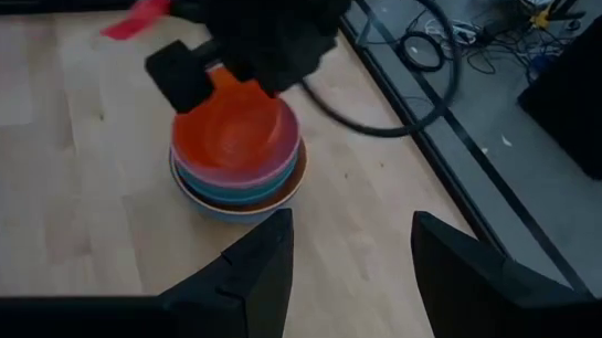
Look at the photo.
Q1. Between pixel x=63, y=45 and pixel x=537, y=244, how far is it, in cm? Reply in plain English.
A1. About 180.1 cm, straight-line.

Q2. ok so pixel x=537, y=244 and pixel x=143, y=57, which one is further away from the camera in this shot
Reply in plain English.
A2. Pixel x=537, y=244.

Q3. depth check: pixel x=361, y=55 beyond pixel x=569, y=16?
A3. no

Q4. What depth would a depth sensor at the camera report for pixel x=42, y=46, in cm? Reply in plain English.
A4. Maybe 57.0 cm.

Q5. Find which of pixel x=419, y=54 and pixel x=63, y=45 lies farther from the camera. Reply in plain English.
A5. I'd go with pixel x=419, y=54.

